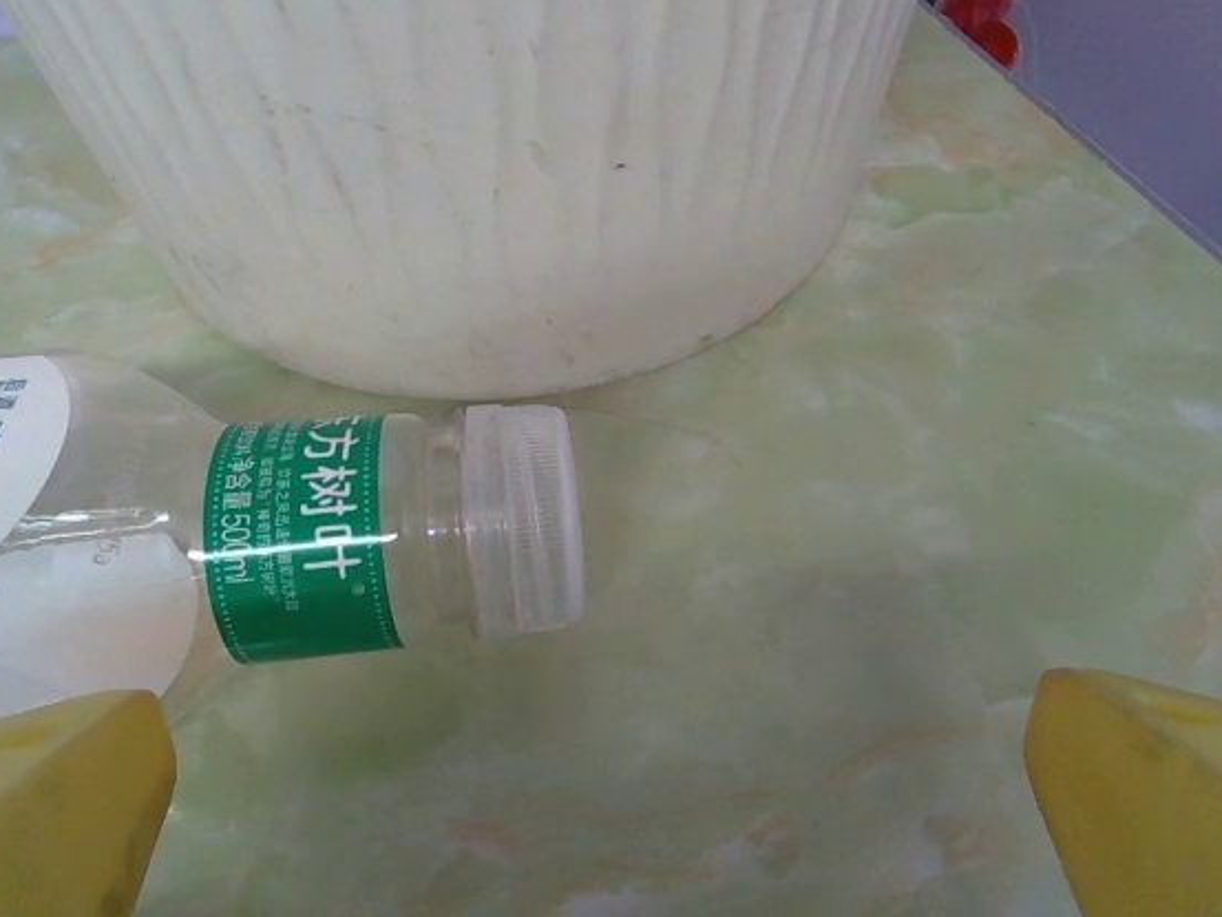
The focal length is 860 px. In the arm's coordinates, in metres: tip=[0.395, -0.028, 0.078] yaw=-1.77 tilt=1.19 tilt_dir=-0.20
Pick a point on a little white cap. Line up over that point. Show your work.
Little white cap: pixel (518, 454)
Going straight down, the gripper lands at: (609, 885)
Offset right in the image: about -0.012 m
Offset up in the image: about 0.053 m
Image right, in the arm's axes = (cos(yaw), sin(yaw)) = (cos(-1.77), sin(-1.77)) = (-0.198, -0.980)
Image up, in the arm's axes = (-sin(yaw), cos(yaw)) = (0.980, -0.198)
Move = offset right * image right + offset up * image up = -0.012 * (-0.198, -0.980) + 0.053 * (0.980, -0.198) = (0.054, 0.001) m
Goal = tip + move = (0.395, -0.028) + (0.054, 0.001) = (0.449, -0.027) m
Length of the move = sqrt(0.054^2 + 0.001^2) = 0.054 m
Lined up before moving (within 0.02 m)? 0.054 >= 0.02, so no
